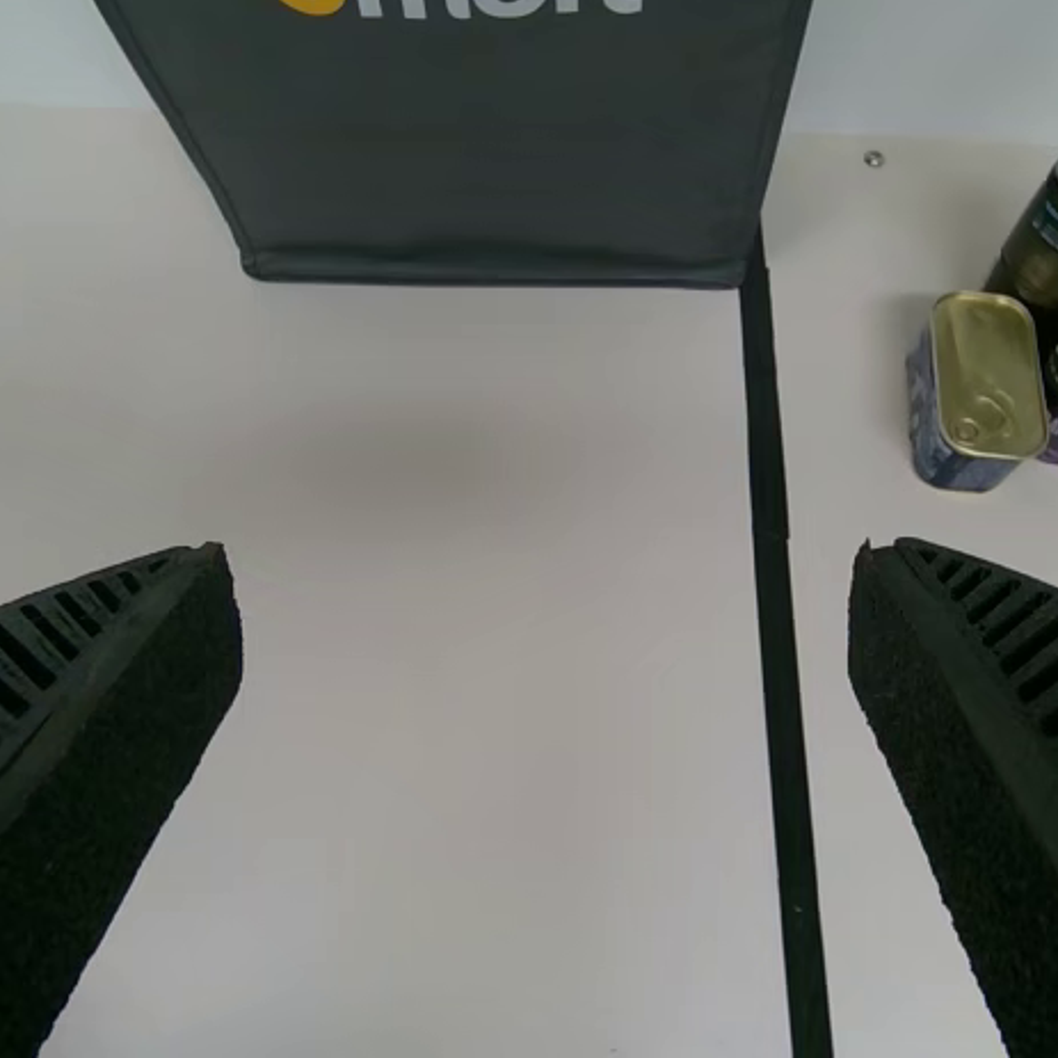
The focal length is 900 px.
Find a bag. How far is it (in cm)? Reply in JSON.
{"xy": [433, 122], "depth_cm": 41.5}
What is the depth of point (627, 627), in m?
0.446
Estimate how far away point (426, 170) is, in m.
0.445
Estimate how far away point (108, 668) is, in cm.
8.7
